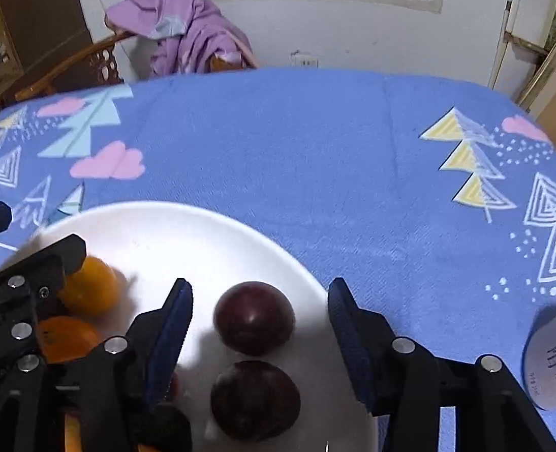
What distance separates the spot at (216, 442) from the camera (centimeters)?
Its depth is about 13.1 centimeters.
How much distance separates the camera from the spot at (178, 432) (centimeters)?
I'd say 10.9 centimeters.
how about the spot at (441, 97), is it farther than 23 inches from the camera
Nope.
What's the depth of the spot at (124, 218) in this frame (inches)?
Looks like 7.3 inches.
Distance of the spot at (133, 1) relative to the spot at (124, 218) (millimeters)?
I get 907 millimeters.
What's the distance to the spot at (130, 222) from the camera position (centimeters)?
About 18.7 centimeters from the camera.
